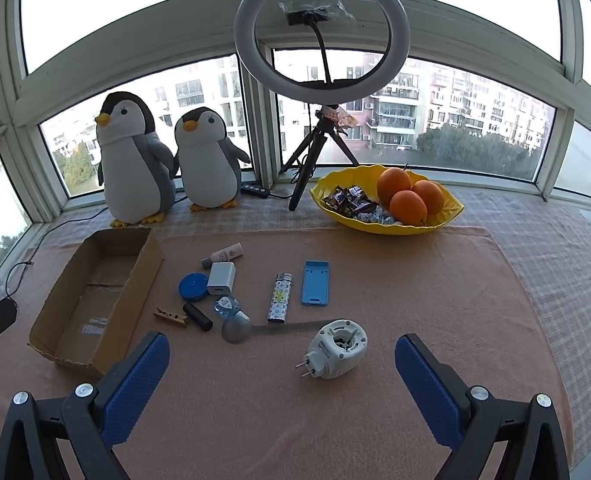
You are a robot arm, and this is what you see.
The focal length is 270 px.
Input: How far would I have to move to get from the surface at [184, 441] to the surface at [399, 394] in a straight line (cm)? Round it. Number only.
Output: 26
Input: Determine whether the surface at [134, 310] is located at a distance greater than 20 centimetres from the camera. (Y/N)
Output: Y.
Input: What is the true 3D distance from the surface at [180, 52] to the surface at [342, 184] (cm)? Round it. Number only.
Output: 44
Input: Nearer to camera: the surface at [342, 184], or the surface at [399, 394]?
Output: surface at [399, 394]
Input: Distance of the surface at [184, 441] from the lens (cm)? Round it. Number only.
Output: 22
